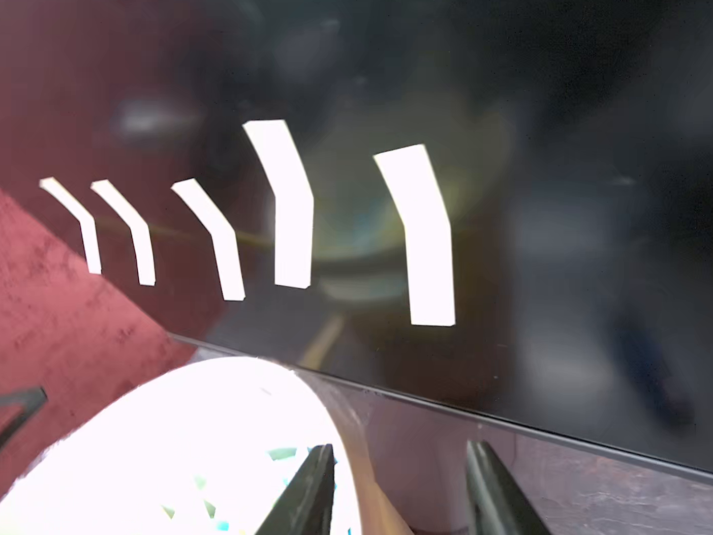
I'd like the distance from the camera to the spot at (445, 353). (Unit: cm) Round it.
22
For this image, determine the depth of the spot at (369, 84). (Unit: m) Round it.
0.12
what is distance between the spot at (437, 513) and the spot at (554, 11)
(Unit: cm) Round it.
45
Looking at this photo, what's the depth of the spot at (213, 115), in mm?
164
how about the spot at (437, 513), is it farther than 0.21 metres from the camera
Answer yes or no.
Yes
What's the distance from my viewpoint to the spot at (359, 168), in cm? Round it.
15
